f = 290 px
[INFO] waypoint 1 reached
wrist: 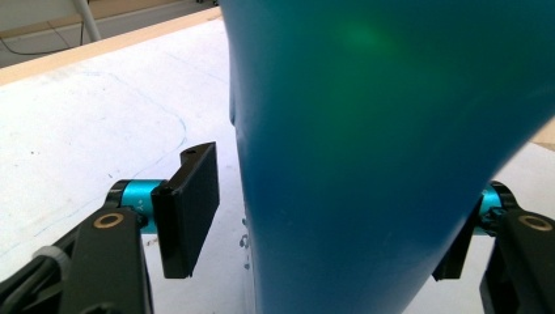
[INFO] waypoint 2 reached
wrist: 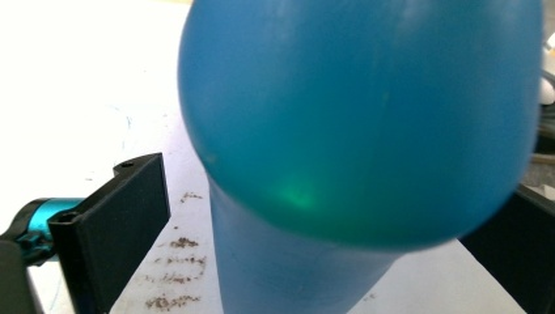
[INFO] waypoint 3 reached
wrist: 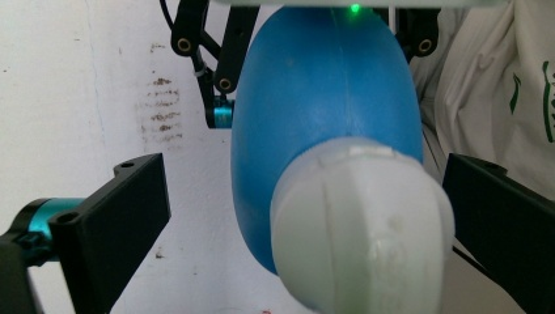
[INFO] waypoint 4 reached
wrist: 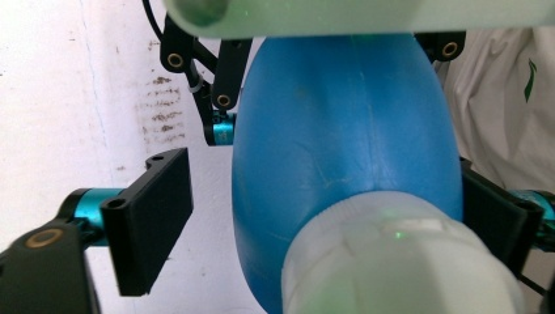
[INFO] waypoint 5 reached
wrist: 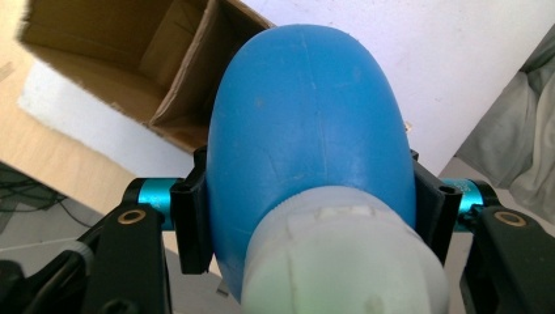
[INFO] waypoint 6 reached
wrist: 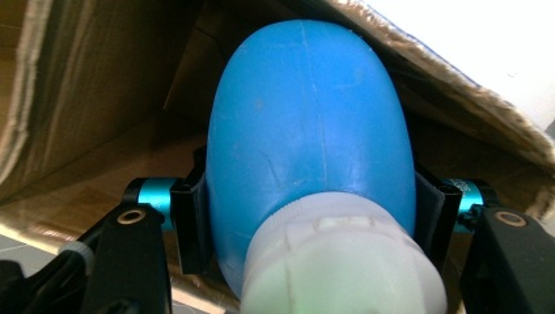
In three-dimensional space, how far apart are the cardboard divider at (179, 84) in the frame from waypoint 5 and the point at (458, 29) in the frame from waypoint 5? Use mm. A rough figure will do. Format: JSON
{"value_mm": 327}
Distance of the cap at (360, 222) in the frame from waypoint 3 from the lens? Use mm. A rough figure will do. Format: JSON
{"value_mm": 52}
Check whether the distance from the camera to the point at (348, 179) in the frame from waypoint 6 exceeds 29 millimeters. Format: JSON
{"value": true}
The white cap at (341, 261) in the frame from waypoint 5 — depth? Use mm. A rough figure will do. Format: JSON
{"value_mm": 51}
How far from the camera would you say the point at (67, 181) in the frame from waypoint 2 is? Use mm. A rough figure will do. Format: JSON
{"value_mm": 197}
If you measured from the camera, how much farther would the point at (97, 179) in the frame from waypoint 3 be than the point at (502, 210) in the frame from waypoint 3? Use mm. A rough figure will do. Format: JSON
{"value_mm": 209}
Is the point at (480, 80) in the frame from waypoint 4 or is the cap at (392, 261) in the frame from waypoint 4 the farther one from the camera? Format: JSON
{"value": "point at (480, 80) in the frame from waypoint 4"}
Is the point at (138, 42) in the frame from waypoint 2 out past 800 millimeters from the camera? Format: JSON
{"value": false}
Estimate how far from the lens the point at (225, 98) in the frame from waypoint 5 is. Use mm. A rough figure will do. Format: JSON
{"value_mm": 88}
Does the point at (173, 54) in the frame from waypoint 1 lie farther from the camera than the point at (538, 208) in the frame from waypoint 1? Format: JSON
{"value": true}
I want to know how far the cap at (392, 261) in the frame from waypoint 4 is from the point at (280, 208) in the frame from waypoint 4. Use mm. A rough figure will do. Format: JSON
{"value_mm": 27}
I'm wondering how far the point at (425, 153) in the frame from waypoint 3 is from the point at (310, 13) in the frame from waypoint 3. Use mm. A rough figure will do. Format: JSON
{"value_mm": 448}
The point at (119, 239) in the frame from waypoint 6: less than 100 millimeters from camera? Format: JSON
{"value": true}
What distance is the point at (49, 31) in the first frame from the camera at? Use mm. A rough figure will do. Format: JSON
{"value_mm": 1923}
